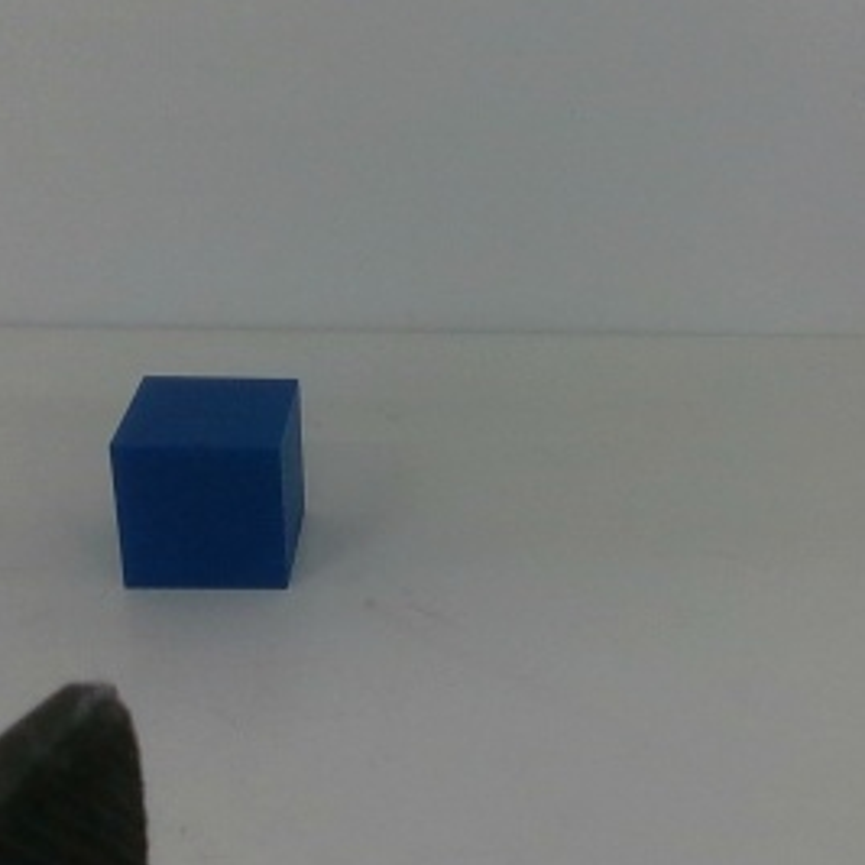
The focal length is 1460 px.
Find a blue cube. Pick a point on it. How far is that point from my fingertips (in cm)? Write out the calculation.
Where the fingertips would meet: at (597, 779), depth ≈ 11.9 cm
Blue cube: at (208, 477), depth ≈ 44.6 cm
Ahead = object depth − fingertip depth = 44.6 − 11.9 = 32.7 cm
Right of the fingertips ≈ -10.0 cm
Down from the fingertips ≈ -0.4 cm
Distance = √(ahead² + right² + down²) = √(32.7² + (-10.0)² + (-0.4)²) = 34.2 cm
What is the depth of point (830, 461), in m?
0.564
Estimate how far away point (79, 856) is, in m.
0.101
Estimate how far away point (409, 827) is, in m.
0.369
